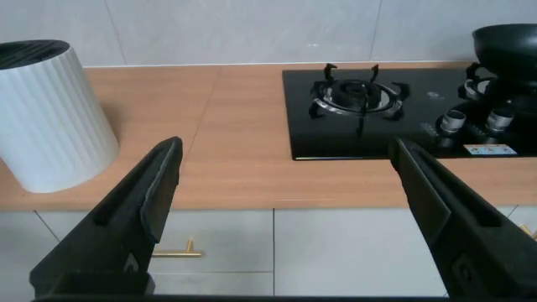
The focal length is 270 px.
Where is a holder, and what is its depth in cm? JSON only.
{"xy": [50, 113], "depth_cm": 37.9}
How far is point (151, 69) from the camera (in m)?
0.748
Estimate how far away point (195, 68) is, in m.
0.746
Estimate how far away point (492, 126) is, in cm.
52.9
